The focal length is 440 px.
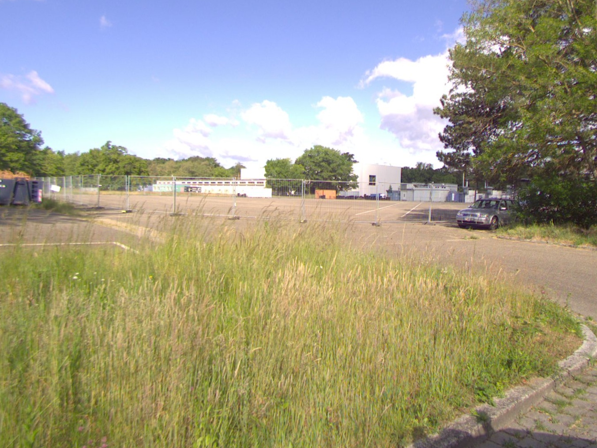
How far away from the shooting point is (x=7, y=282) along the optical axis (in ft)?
13.8

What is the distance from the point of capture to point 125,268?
4787 millimetres

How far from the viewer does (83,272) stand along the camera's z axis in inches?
211

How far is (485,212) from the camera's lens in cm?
1927

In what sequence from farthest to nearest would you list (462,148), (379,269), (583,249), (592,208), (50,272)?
(462,148) > (592,208) > (583,249) > (379,269) > (50,272)

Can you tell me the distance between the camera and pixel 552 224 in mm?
16751

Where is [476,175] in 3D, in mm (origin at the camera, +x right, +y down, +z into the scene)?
(10166, -2622, 24377)

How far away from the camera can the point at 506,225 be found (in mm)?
18263

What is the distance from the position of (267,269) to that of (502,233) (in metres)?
13.7

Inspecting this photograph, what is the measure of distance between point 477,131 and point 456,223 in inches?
196

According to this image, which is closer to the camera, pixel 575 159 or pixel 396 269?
pixel 396 269

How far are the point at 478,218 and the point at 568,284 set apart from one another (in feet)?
40.2

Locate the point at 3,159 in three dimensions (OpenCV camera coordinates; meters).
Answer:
(-42.82, -9.08, 65.68)

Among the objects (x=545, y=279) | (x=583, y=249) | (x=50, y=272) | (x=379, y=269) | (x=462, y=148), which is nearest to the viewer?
(x=50, y=272)

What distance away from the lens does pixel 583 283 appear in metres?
7.65

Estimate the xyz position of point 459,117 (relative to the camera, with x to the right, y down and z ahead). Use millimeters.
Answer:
(8938, -5646, 23534)

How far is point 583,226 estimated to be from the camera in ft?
53.5

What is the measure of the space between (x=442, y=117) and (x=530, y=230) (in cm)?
1106

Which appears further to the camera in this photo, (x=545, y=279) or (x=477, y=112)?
(x=477, y=112)

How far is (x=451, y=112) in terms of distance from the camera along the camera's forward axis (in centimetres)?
2436

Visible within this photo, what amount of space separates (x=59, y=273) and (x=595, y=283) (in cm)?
831

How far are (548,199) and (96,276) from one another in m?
17.4

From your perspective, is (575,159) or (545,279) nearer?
(545,279)
